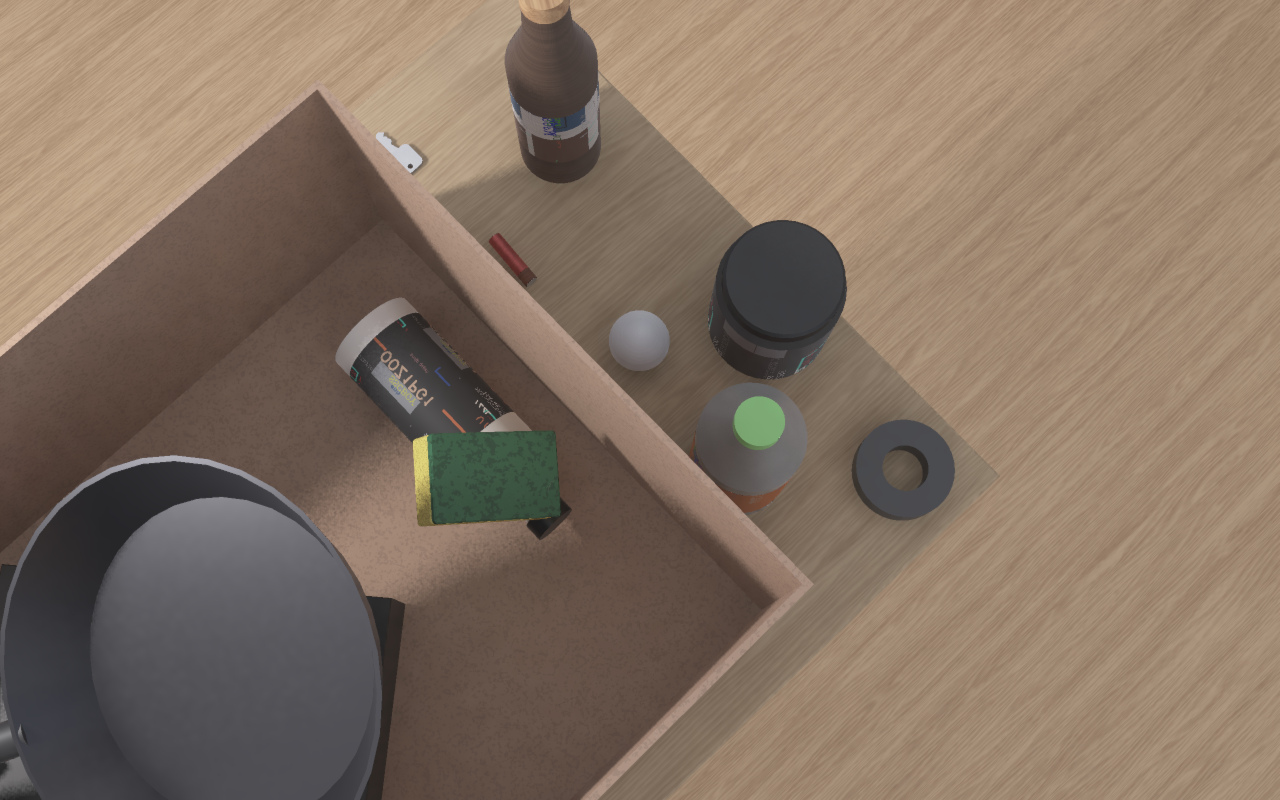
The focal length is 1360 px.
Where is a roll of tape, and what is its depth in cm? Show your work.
Position in the image: (928, 457)
Edge pixels: (867, 506), (938, 435)
Size in pixels = √((938 - 867)² + (506 - 435)²) = 100 px
Actual size ≈ 7.1 cm
Distance from the camera = focal length × actual size / size in pixels = 1360 × 7.1 / 100 = 96.6 cm
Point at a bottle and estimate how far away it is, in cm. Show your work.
Position in the image: (750, 443)
Edge pixels: (711, 399), (789, 479)
Size in pixels = √((789 - 711)² + (479 - 399)²) = 112 px
Actual size ≈ 6.9 cm
Distance from the camera = focal length × actual size / size in pixels = 1360 × 6.9 / 112 = 83.8 cm
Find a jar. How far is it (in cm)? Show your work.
Position in the image: (776, 299)
Edge pixels: (718, 270), (833, 328)
Size in pixels = √((833 - 718)² + (328 - 270)²) = 129 px
Actual size ≈ 8.3 cm
Distance from the camera = focal length × actual size / size in pixels = 1360 × 8.3 / 129 = 87.5 cm
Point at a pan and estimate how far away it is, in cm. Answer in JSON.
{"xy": [188, 645], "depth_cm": 77.3}
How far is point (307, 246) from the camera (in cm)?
93.1
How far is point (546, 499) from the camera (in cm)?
86.5
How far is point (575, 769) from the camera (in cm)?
91.0
